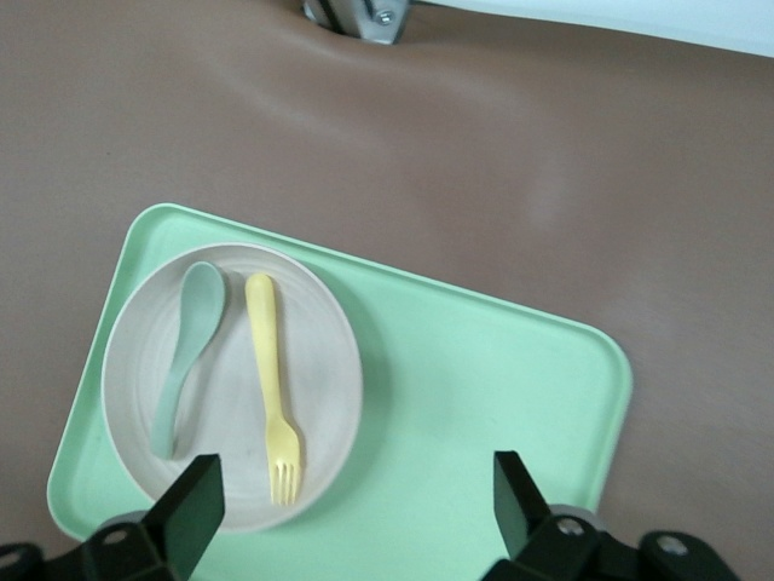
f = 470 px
> In this wrist-cam shot, is the plate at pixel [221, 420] on the left or the right side of the fingers? Answer in a sentence.
For alignment with the plate, the direction of travel is left.
> In gripper-forward terms, how far away is the tray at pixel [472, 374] from the tips? Answer in a sentence.
Along the gripper's pointing direction, the tray lies ahead of the fingertips by 5.7 inches.
> How far is the fingertip position from the fork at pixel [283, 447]? Answer in a sentence.
The distance from the fingertips to the fork is 7.0 inches.
> Looking at the gripper, is the tray off to its left or its right? Answer in a sentence.
With the gripper as reference, the tray sits to the right.
> What forward distance along the approach axis separates the fingertips from the plate? Answer in a sentence.
The plate lies ahead of the gripper tips, along the gripper axis, by 6.6 inches.
